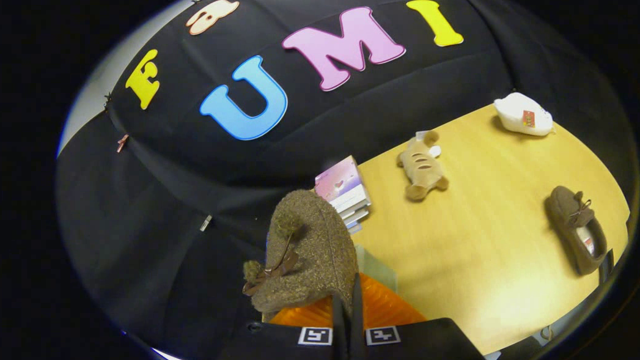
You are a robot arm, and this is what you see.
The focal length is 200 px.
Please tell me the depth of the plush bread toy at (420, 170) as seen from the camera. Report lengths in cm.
approx. 47.3cm
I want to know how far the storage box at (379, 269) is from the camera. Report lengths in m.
approx. 0.315m
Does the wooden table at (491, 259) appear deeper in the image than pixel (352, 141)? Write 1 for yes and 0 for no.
0
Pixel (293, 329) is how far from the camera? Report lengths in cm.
approx. 6.1cm
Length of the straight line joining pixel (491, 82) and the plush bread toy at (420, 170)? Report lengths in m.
approx. 0.694m
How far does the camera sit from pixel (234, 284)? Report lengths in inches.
approx. 33.2in
